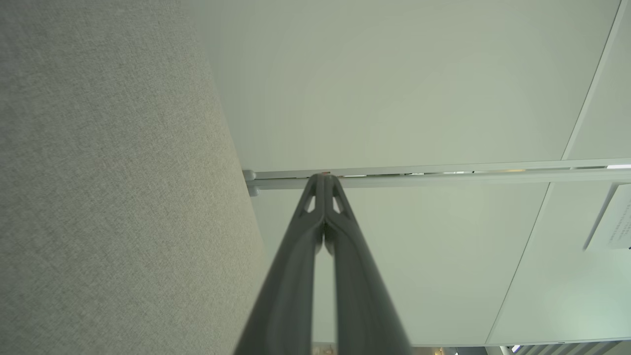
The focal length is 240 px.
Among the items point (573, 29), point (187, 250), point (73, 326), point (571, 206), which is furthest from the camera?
point (571, 206)

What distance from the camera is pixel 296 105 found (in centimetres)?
72.3

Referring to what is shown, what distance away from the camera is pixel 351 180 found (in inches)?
32.66

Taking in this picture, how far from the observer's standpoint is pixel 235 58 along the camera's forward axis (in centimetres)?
67.5

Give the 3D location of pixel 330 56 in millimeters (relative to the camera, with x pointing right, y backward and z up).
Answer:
(41, -652, 308)

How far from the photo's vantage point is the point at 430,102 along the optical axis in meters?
0.686

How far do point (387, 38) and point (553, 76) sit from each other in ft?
1.528

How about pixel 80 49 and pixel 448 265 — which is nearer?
pixel 80 49

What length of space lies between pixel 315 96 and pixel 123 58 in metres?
0.546

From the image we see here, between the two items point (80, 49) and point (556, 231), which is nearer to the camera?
point (80, 49)

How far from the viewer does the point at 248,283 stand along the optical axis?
43.5 cm

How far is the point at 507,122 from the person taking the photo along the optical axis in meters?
0.690

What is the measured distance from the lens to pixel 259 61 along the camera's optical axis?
2.212 ft

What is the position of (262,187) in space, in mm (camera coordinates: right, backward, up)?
(-193, -879, -64)

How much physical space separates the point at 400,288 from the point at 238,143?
0.913 metres

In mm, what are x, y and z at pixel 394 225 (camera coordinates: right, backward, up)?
(296, -902, -209)

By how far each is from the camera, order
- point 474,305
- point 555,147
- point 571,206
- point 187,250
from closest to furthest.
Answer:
point 187,250, point 555,147, point 571,206, point 474,305

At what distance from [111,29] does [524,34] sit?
2.738ft

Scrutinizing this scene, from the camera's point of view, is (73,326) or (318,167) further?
(318,167)

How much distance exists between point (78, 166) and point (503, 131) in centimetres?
91.5

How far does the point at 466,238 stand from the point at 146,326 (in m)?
1.012

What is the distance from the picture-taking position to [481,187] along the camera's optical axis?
2.633 feet

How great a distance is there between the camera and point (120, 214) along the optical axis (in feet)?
0.626
